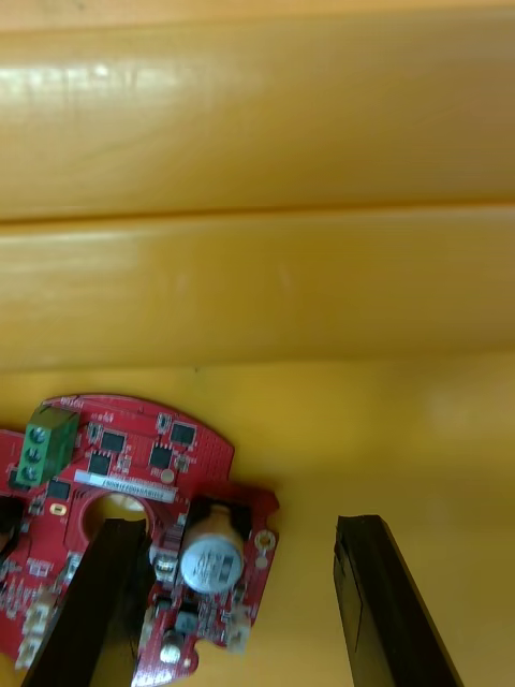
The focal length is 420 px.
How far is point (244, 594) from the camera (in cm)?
12.2
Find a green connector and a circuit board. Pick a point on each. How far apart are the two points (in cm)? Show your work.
Green connector: pixel (48, 442), depth ≈ 10.2 cm
Circuit board: pixel (161, 458), depth ≈ 11.6 cm
Difference in the image plane ≈ 2.6 cm
Depth difference = 11.6 - 10.2 = 1.4 cm
Straight-line distance = √(difference in the image plane² + depth difference²) = √(2.6² + 1.4²) = 3.0 cm
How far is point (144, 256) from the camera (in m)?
0.101
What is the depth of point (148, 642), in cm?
12.3
